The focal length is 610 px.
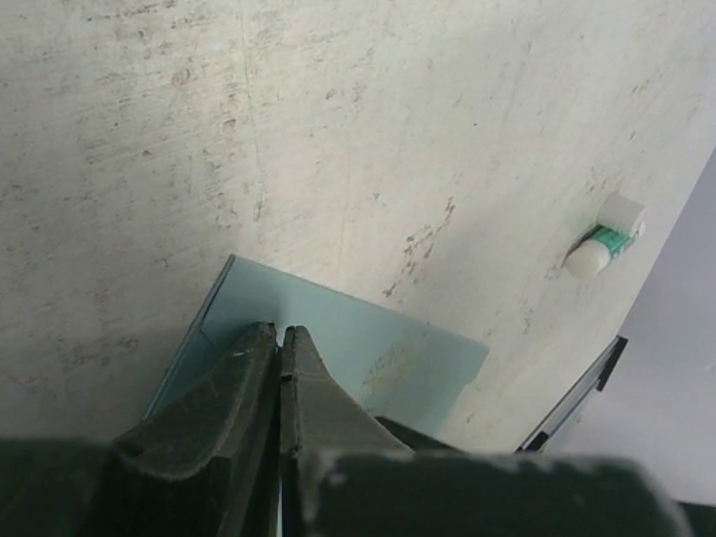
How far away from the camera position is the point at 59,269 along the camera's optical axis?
96mm

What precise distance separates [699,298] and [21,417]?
2.512 feet

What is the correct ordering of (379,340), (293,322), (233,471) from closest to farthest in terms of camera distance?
(233,471), (293,322), (379,340)

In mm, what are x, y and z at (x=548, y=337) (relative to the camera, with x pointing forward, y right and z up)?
(442, 133, -49)

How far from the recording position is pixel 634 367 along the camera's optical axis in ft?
2.675

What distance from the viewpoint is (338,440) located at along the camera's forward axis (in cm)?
7.9

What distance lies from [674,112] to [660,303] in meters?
0.422

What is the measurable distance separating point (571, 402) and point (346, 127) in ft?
2.183

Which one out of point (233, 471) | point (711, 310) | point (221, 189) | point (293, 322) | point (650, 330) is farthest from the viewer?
point (650, 330)

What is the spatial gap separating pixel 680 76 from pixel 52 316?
0.369m

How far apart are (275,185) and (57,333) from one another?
2.07 inches

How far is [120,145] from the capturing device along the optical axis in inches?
3.70

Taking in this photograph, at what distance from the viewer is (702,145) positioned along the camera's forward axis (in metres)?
0.541

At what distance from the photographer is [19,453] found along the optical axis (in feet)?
0.104

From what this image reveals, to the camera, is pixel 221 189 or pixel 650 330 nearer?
pixel 221 189

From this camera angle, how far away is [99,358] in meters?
0.113

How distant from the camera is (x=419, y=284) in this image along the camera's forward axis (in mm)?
216

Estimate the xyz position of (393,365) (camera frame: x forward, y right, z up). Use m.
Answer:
(0.233, 0.013, -0.037)

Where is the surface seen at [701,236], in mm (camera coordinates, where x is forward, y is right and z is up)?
(700, 372, 35)

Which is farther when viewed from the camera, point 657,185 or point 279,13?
point 657,185

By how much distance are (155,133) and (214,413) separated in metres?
0.047

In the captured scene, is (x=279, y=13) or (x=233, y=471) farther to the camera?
(x=279, y=13)

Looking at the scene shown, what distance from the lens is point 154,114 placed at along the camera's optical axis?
96 mm
